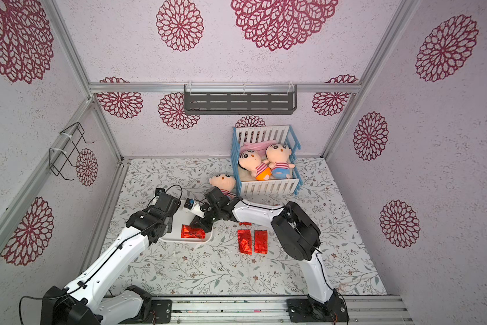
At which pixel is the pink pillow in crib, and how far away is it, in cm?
(260, 147), 113.6 cm
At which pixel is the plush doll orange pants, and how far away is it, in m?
(249, 160), 1.041 m
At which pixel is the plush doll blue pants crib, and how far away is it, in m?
(279, 154), 1.027 m
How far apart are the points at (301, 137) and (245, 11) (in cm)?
67.6
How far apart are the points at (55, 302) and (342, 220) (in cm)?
106.4
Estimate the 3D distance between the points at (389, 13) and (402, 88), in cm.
26.6
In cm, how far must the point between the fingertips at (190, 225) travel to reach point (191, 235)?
4.4
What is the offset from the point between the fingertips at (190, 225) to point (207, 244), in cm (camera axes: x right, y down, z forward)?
7.1, 7.6, -1.2
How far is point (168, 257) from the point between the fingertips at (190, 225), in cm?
15.5
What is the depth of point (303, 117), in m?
1.104
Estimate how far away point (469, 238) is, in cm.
57.5
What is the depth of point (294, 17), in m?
0.774
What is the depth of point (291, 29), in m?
0.800
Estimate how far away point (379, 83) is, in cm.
88.5
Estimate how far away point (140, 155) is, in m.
1.272
